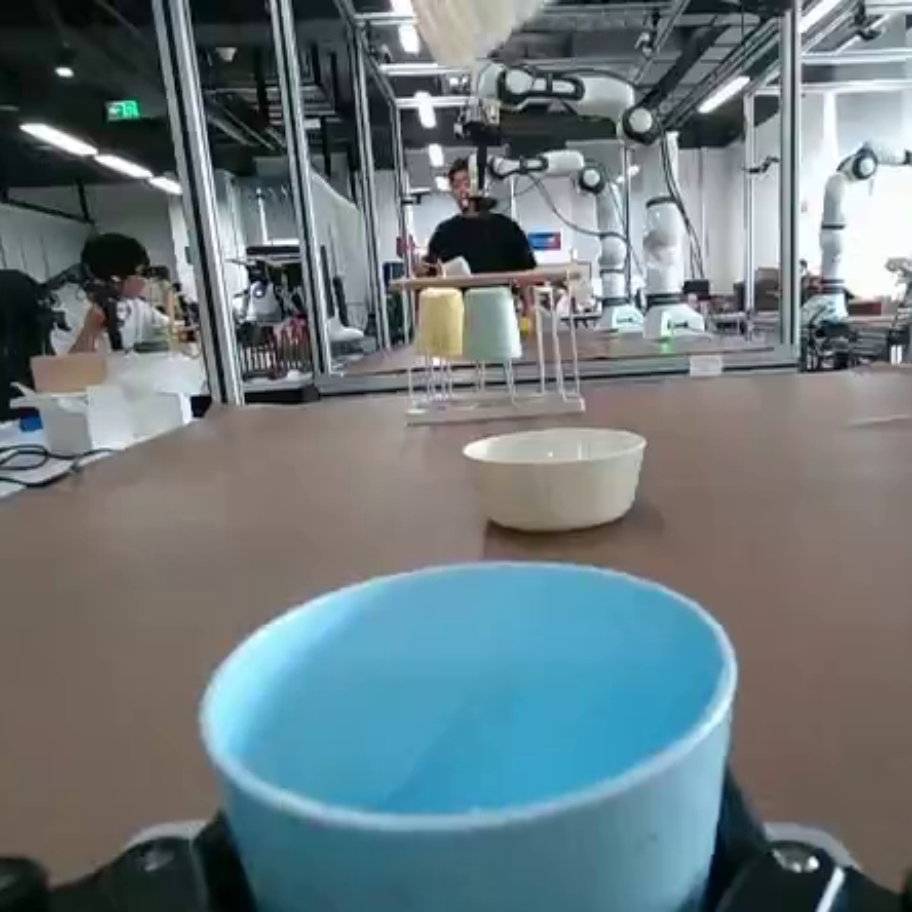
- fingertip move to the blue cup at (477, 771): 6 mm to the left; 2 mm down; 0 mm back
